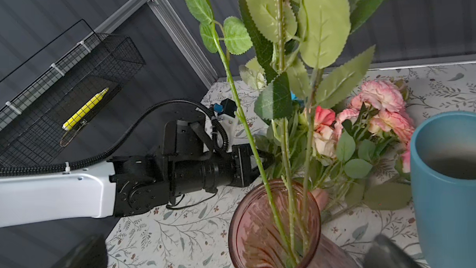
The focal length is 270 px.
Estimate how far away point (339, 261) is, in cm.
30.3
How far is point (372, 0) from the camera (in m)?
0.179
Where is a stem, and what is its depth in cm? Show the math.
Position in the image: (215, 36)
Edges: (212, 25), (286, 246)
Size in pixels = √((286 - 212)² + (246 - 25)²) = 233 px
Actual size ≈ 22.2 cm
Depth = focal length · actual size / size in pixels = 270 · 22.2 / 233 = 25.7 cm
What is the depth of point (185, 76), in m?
1.027
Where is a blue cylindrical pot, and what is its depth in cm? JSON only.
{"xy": [469, 200], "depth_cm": 21.2}
